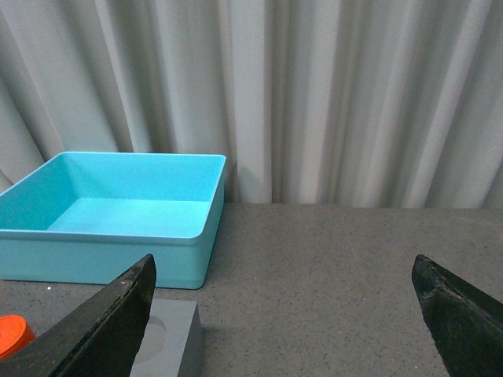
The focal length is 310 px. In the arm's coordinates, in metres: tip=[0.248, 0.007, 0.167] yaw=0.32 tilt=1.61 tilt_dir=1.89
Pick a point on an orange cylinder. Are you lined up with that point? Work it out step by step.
Orange cylinder: at (12, 334)
Going straight down, the gripper lands: below the picture
Gap right in the picture ≈ -0.234 m
Gap up in the picture ≈ 0.112 m
Picture right, in the arm's axes = (cos(yaw), sin(yaw)) = (cos(0.32), sin(0.32)) = (0.949, 0.315)
Picture up, in the arm's axes = (-sin(yaw), cos(yaw)) = (-0.315, 0.949)
Move = gap right × picture right + gap up × picture up = -0.234 × (0.949, 0.315) + 0.112 × (-0.315, 0.949) = (-0.257, 0.033) m
Goal = tip + move = (0.248, 0.007) + (-0.257, 0.033) = (-0.009, 0.040) m
Distance to move = √((-0.257)² + 0.033²) = 0.259 m
Lined up (within 0.02 m)? 0.259 ≥ 0.02, so no
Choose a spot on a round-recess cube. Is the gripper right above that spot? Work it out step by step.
Round-recess cube: at (169, 345)
Going straight down, the gripper lands: below the picture
Gap right in the picture ≈ -0.086 m
Gap up in the picture ≈ 0.100 m
Picture right, in the arm's axes = (cos(yaw), sin(yaw)) = (cos(0.32), sin(0.32)) = (0.949, 0.315)
Picture up, in the arm's axes = (-sin(yaw), cos(yaw)) = (-0.315, 0.949)
Move = gap right × picture right + gap up × picture up = -0.086 × (0.949, 0.315) + 0.100 × (-0.315, 0.949) = (-0.113, 0.068) m
Goal = tip + move = (0.248, 0.007) + (-0.113, 0.068) = (0.135, 0.075) m
Distance to move = √((-0.113)² + 0.068²) = 0.132 m
Lined up (within 0.02 m)? 0.132 ≥ 0.02, so no
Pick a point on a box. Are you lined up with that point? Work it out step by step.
Box: at (111, 254)
Going straight down, the gripper lands: below the picture
Gap right in the picture ≈ -0.194 m
Gap up in the picture ≈ 0.235 m
Picture right, in the arm's axes = (cos(yaw), sin(yaw)) = (cos(0.32), sin(0.32)) = (0.949, 0.315)
Picture up, in the arm's axes = (-sin(yaw), cos(yaw)) = (-0.315, 0.949)
Move = gap right × picture right + gap up × picture up = -0.194 × (0.949, 0.315) + 0.235 × (-0.315, 0.949) = (-0.258, 0.162) m
Goal = tip + move = (0.248, 0.007) + (-0.258, 0.162) = (-0.010, 0.169) m
Distance to move = √((-0.258)² + 0.162²) = 0.305 m
Lined up (within 0.02 m)? 0.305 ≥ 0.02, so no
